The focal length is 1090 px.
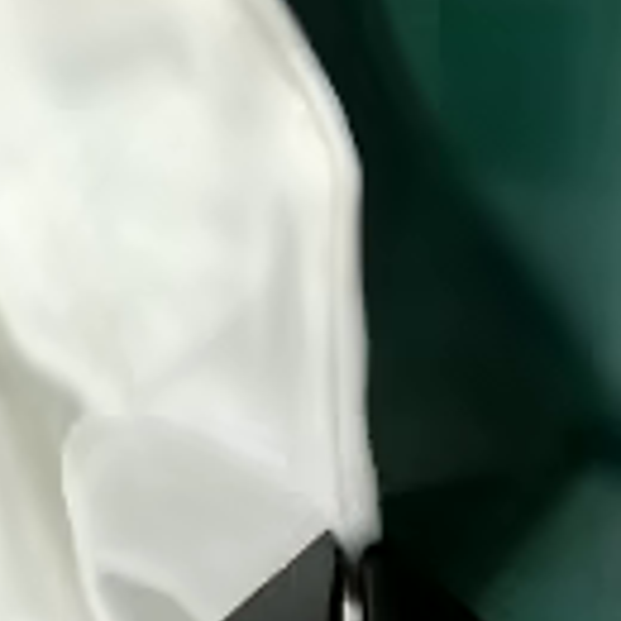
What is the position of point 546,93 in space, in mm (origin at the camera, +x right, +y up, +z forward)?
(30, 28, 143)

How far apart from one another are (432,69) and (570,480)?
60 millimetres

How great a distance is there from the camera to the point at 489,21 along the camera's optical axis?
14.7cm

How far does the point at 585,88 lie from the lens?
0.140m

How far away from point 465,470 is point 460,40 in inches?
2.41

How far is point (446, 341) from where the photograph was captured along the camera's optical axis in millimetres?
160

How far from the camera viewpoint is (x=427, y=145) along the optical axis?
0.511 ft

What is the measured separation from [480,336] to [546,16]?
4.4cm

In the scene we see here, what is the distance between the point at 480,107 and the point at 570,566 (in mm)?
66

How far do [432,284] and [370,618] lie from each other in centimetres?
5.0

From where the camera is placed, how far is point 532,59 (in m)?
0.144

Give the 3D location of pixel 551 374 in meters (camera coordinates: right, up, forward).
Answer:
(0.033, -0.009, 0.151)

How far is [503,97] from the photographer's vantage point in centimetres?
14.7

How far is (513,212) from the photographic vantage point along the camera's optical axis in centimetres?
15.0

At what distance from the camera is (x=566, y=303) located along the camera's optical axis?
147 millimetres

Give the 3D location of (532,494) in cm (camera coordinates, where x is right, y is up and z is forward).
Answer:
(3.2, -2.7, 15.7)

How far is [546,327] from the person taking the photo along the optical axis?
0.150 m

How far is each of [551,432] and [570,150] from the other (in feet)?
0.127
